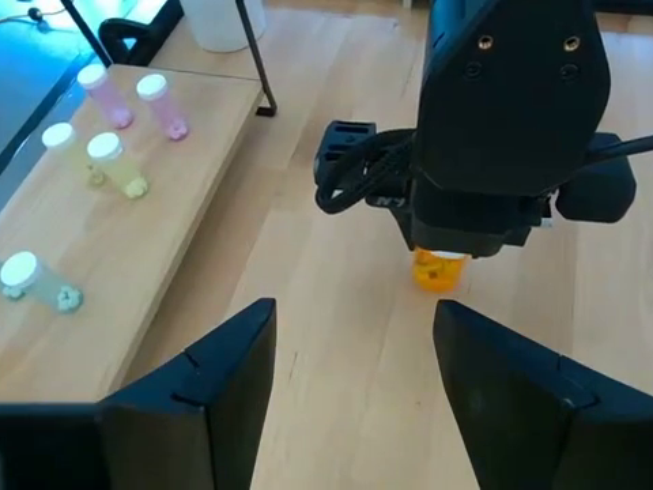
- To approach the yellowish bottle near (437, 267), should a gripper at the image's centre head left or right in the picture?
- right
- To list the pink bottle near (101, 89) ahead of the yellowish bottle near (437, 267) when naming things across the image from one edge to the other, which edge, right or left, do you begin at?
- left
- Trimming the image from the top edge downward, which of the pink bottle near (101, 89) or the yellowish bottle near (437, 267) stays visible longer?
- the yellowish bottle
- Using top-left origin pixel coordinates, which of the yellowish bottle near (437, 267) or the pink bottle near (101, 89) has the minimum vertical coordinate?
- the pink bottle
